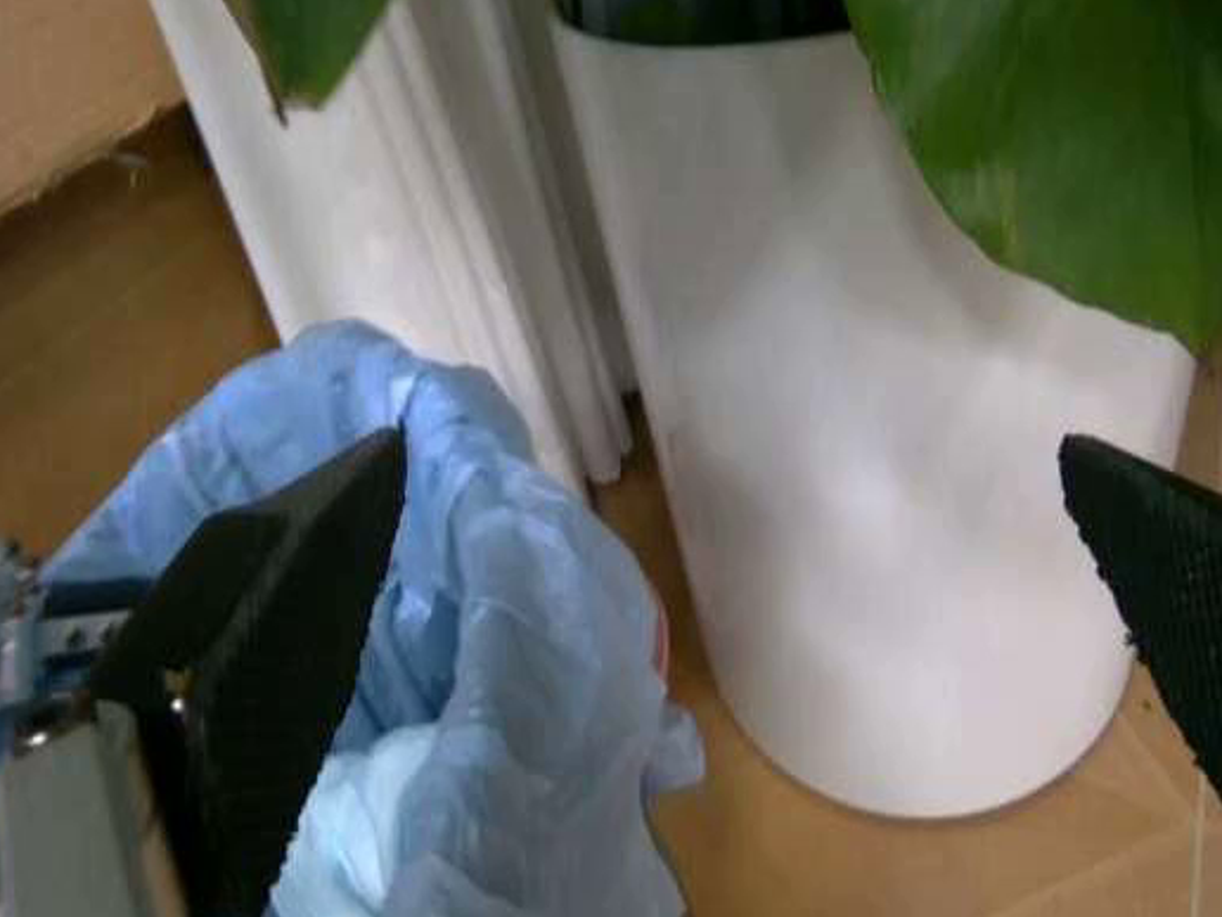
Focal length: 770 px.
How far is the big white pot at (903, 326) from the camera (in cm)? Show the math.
True size ≈ 45.2 cm
Edges: (832, 36), (1020, 795)
Size in pixels = √((1020 - 832)² + (795 - 36)²) = 782 px
Depth = focal length · true size / size in pixels = 770 · 45.2 / 782 = 44.5 cm
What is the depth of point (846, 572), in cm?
48.8
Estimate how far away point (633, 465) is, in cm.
88.1
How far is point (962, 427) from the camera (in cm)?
40.7
